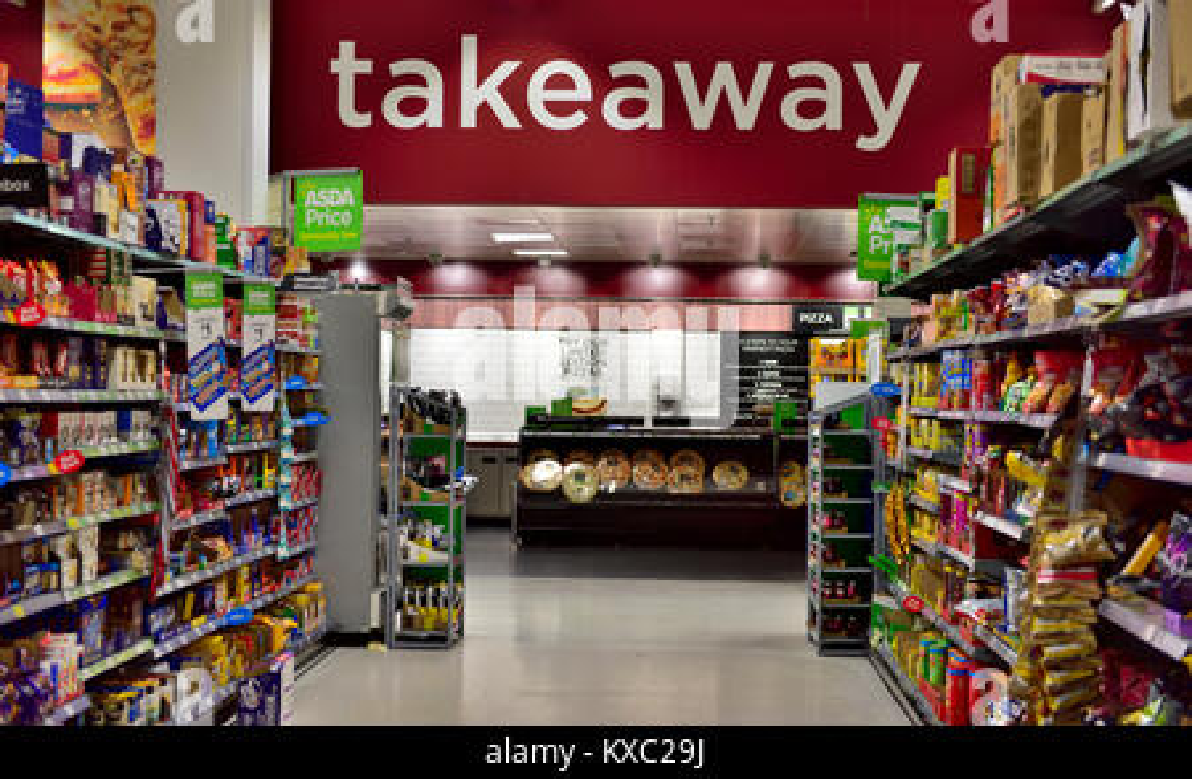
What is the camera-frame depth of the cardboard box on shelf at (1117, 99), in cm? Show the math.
Edge pixels: (1118, 25), (1115, 158)
True span parallel to the image plane ~ 36.2 cm
Span in pixels = sqrt((1118 - 1115)**2 + (158 - 25)**2) = 133 px
Focal length ~ 1060 px
Depth = focal length * true span / span in pixels = 1060 * 36.2 / 133 = 288.5 cm
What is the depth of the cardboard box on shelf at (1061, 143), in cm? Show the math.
Edge pixels: (1061, 91), (1060, 189)
True span parallel to the image plane ~ 30.8 cm
Span in pixels = sqrt((1061 - 1060)**2 + (189 - 91)**2) = 98 px
Depth = focal length * true span / span in pixels = 1060 * 30.8 / 98 = 333.1 cm
